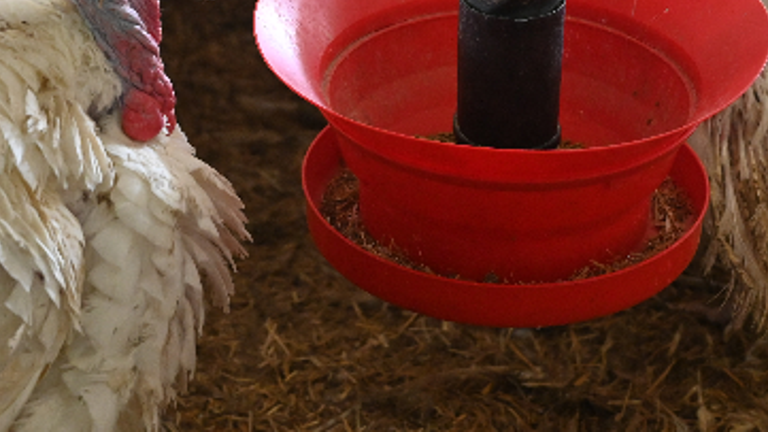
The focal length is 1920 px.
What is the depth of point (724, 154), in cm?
161.8
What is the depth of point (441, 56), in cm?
148.8
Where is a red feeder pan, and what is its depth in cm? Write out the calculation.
Pixel: (609, 92)
Edges: (264, 58), (737, 96)
Size in the image = sqrt((737 - 264)**2 + (96 - 58)**2) = 475 px
Physical size ~ 34.3 cm
Depth = focal length * physical size / size in the image = 1920 * 34.3 / 475 = 138.6 cm
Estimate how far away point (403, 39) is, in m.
1.459
